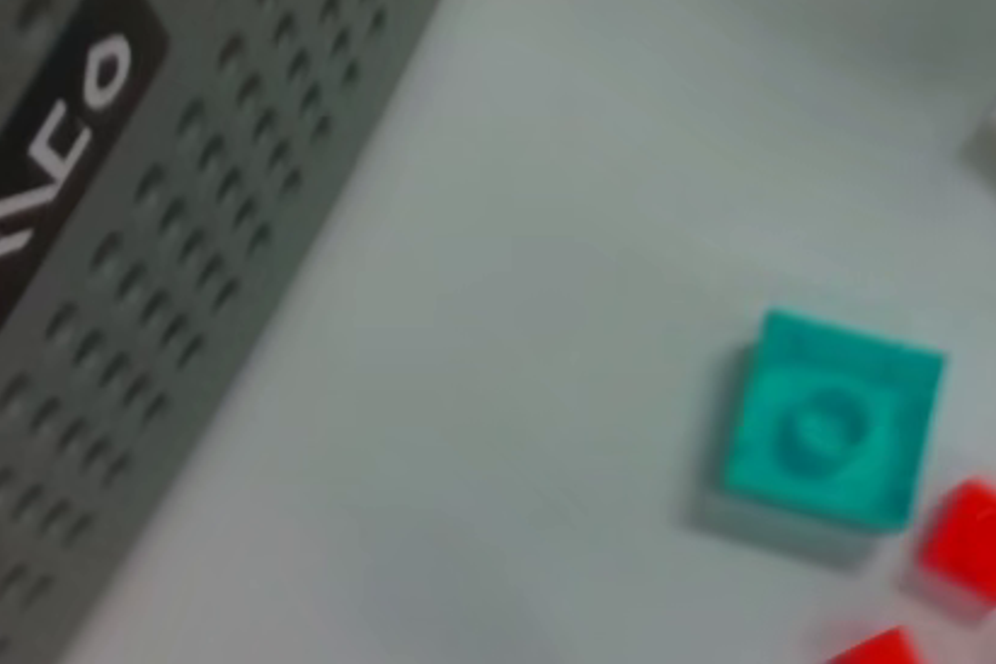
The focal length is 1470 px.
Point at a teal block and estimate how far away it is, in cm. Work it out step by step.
Position in the image: (827, 442)
Opposite edges: (743, 401), (924, 446)
Size in pixels = √((924 - 743)² + (446 - 401)²) = 187 px
Real size ≈ 3.1 cm
Depth = focal length · real size / size in pixels = 1470 · 3.1 / 187 = 24.4 cm
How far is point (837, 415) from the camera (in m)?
0.251
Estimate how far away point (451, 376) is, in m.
0.259
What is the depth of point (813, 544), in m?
0.253
